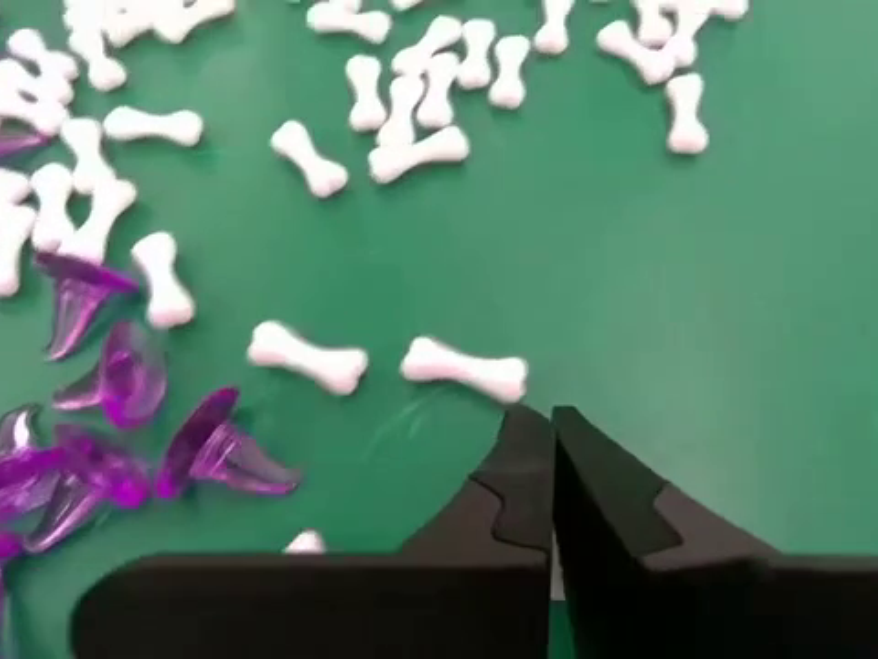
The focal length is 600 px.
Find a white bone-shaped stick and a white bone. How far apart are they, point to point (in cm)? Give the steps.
White bone-shaped stick: pixel (280, 348), depth ≈ 9.8 cm
White bone: pixel (171, 310), depth ≈ 9.9 cm
Offset in the image plane ≈ 2.0 cm
Depth offset = 9.9 − 9.8 = 0.1 cm
Total distance = √(offset in the image plane² + depth offset²) = √(2.0² + 0.1²) = 2.0 cm
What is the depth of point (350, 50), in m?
0.121
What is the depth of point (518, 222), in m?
0.107
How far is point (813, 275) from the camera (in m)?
0.103
